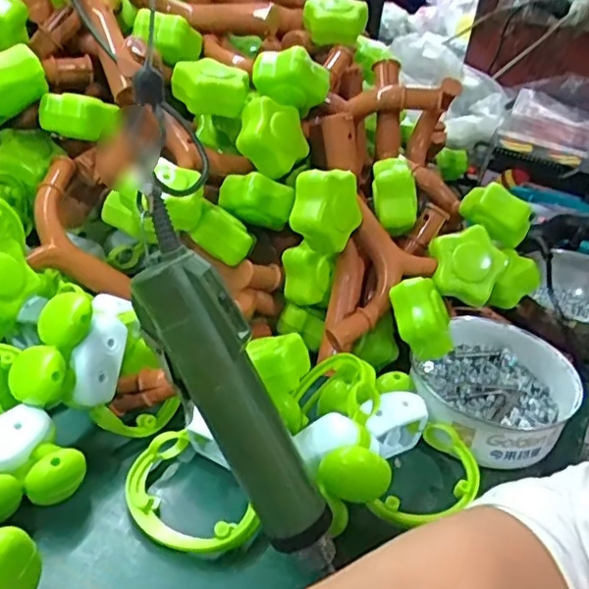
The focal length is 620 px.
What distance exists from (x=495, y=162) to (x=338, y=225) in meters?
0.396

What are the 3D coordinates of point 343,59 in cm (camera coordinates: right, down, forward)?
(4.6, -22.5, 59.7)

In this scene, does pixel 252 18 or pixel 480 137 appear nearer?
pixel 252 18

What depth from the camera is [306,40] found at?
62.4cm

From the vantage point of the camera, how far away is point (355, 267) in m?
0.554

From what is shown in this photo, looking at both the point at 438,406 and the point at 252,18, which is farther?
the point at 252,18

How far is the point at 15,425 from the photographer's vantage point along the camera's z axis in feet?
1.380

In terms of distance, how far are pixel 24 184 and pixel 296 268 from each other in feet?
0.867

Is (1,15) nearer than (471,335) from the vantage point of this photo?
Yes

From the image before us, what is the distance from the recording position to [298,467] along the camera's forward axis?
0.376 m

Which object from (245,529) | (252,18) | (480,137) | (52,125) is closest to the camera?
(245,529)

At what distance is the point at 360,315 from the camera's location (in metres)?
0.525

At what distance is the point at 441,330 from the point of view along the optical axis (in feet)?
1.676

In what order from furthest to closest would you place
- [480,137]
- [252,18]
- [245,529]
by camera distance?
[480,137] → [252,18] → [245,529]

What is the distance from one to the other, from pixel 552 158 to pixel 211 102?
471mm

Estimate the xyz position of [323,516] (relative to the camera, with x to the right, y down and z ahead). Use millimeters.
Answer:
(18, 137, 384)

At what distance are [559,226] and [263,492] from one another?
476 mm

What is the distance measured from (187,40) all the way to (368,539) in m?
0.453

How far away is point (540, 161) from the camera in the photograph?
77.9cm

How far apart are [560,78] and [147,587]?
81.0 cm

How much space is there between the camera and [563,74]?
857 millimetres

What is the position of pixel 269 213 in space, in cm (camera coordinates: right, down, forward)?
(-2.2, -7.1, 54.9)

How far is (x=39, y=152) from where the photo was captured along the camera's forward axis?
581mm
